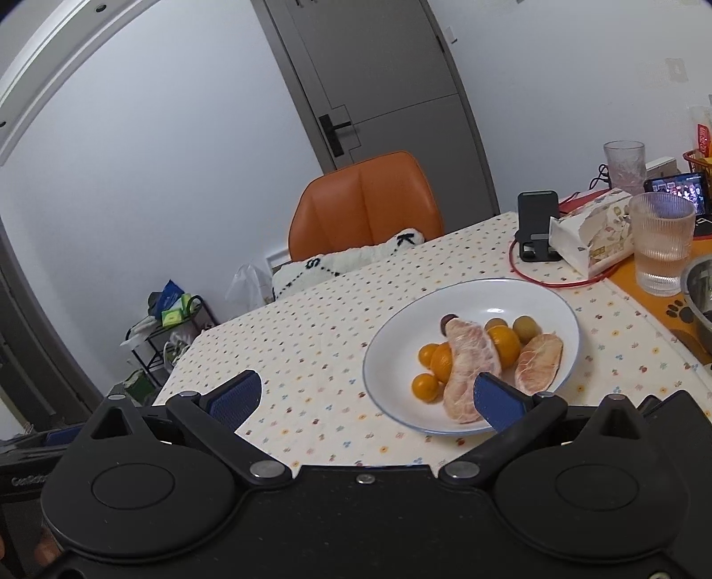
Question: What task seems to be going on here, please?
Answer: Possibly picking up or sorting fruit

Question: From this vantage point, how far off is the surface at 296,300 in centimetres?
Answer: 62.1 cm.

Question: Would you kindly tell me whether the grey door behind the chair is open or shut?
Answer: Shut

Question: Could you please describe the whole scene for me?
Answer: A white dish holding peeled citrus segments and small round fruits sits on a table with a dotted cream covering, with black gripper parts in the foreground. Clear glasses, a tissue pack and a black stand are on the right side of the table. Behind it are an orange-brown chair, a small rack of items, a white wall and a grey door.

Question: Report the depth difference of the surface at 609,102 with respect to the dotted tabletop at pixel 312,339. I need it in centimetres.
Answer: 14.7 cm more distance.

